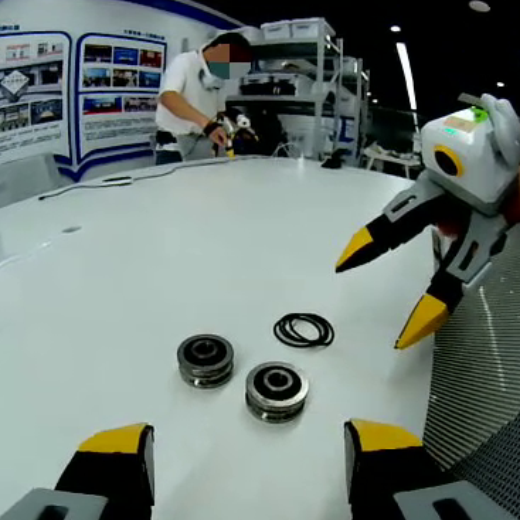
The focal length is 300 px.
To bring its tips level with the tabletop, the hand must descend 0.060 m.
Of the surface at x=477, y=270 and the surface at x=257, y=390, the surface at x=477, y=270 is higher.
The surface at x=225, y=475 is 0.000 m above the tabletop.
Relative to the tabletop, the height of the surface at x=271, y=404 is 0.018 m.
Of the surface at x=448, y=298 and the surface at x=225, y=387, the surface at x=225, y=387 is lower.
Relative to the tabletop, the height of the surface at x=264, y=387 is 0.020 m.
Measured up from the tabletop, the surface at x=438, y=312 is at 0.065 m.
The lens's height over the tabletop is 0.168 m.
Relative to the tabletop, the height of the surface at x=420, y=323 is 0.054 m.
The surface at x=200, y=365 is 0.019 m above the tabletop.
